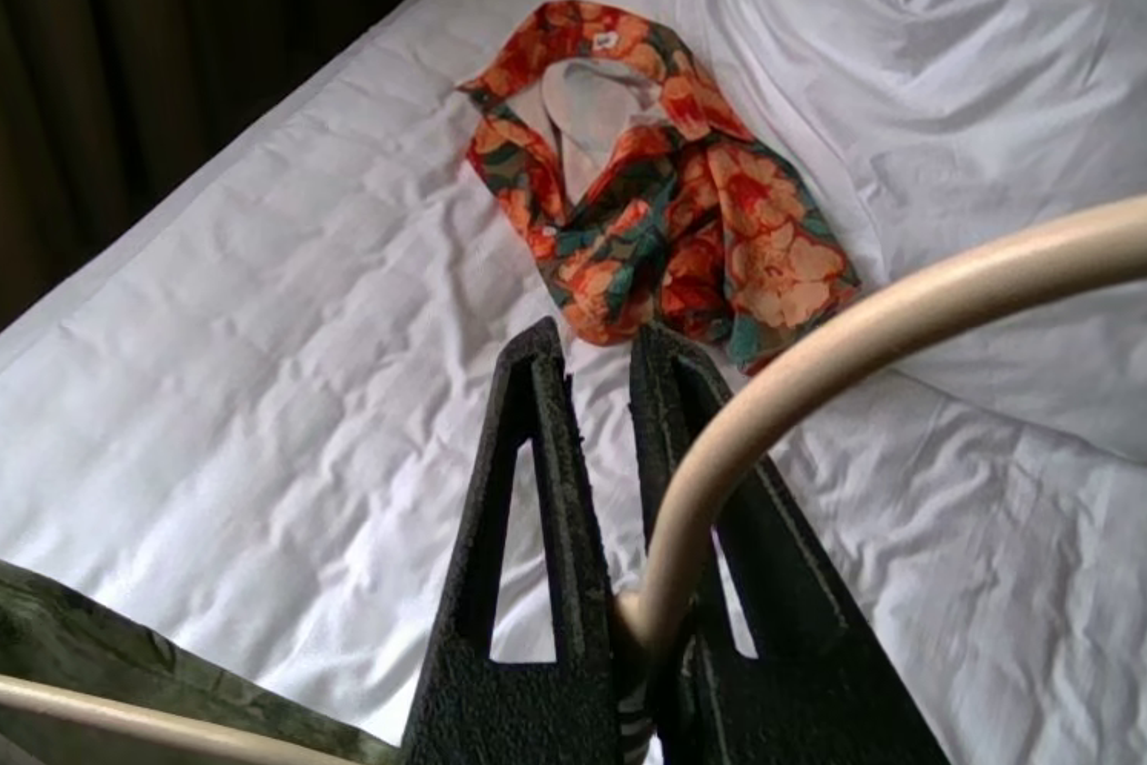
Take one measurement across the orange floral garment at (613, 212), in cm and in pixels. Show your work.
Actual span ≈ 21.6 cm
Endpoints: (540, 266), (738, 122)
Span in the image = √((738 − 540)² + (266 − 122)²) = 245 px
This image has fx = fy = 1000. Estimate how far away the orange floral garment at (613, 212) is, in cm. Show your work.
Distance from the camera = focal length × actual span ÷ span in the image = 1000 × 21.6 ÷ 245 = 88.2 cm
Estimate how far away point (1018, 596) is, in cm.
74.0
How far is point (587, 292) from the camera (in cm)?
83.6
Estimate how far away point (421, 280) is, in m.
0.863
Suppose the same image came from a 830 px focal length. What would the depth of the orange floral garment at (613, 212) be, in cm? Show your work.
Distance from the camera = focal length × actual span ÷ span in the image = 830 × 21.6 ÷ 245 = 73.2 cm
